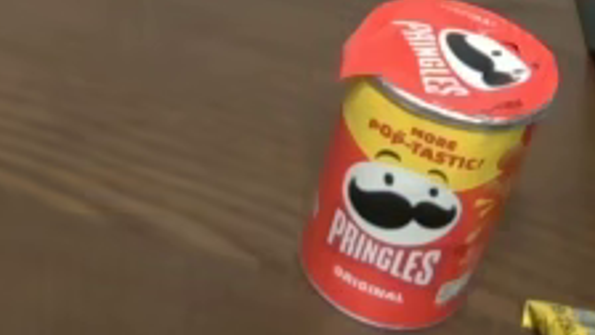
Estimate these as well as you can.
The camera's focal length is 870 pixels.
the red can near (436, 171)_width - 2.3 inches.
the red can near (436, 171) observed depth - 10.6 inches.
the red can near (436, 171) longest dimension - 4.7 inches.
